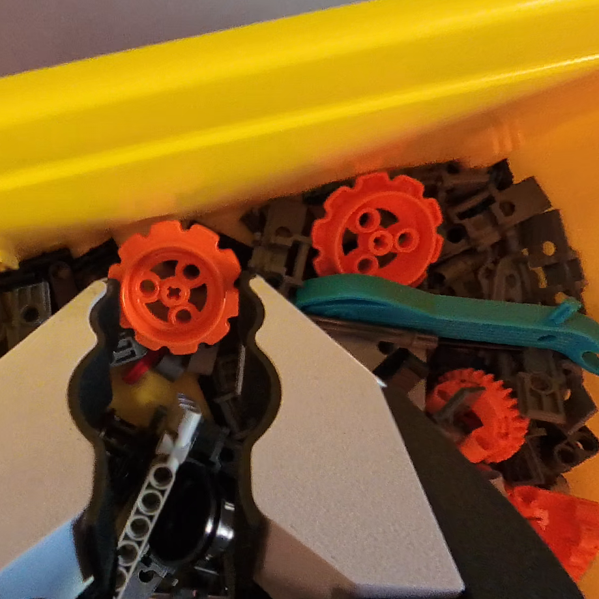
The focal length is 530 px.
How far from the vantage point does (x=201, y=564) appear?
0.142m

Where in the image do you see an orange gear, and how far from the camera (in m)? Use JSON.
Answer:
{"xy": [481, 409], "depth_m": 0.169}

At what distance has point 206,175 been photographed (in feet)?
0.398

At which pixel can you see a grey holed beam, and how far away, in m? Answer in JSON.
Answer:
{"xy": [145, 513], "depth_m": 0.137}

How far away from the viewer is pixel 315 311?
164 millimetres

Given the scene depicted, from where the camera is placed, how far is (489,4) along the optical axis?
85 millimetres

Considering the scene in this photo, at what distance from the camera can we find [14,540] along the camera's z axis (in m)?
0.060

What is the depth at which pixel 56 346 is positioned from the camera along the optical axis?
0.096 meters

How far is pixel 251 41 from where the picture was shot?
7.5 cm

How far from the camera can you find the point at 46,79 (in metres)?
0.067

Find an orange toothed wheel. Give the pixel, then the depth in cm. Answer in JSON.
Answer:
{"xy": [175, 296], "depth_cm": 15.3}

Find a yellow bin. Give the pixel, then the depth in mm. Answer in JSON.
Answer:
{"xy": [166, 123], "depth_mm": 85}
